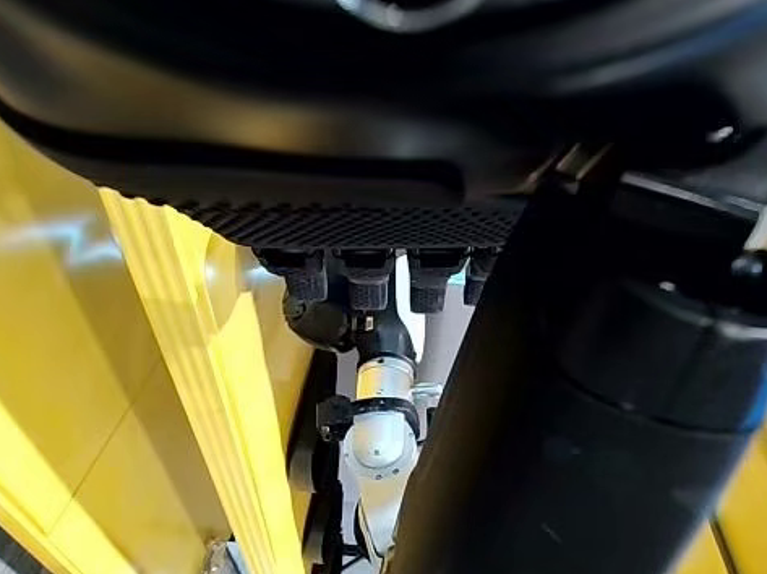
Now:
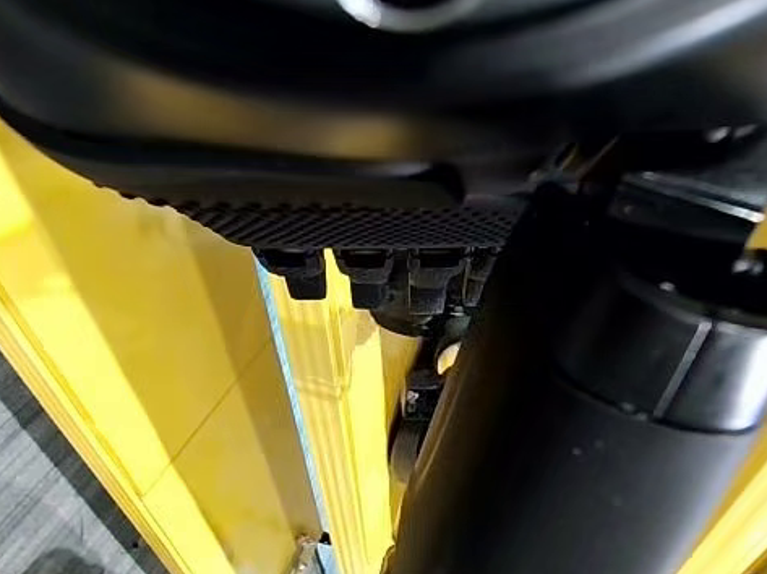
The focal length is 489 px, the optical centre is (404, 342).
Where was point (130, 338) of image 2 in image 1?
[16, 382]
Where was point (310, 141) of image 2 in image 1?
on the gripper
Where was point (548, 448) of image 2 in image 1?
on the gripper
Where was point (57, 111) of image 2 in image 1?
on the gripper
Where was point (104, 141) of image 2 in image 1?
on the gripper
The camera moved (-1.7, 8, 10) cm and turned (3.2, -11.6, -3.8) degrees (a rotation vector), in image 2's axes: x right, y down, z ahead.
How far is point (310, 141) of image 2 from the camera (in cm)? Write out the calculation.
In image 1: it moves with the camera, so can't triangulate
Estimated depth ≈ 5.5 cm
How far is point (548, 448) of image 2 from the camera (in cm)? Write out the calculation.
In image 1: it moves with the camera, so can't triangulate
Estimated depth ≈ 6.2 cm
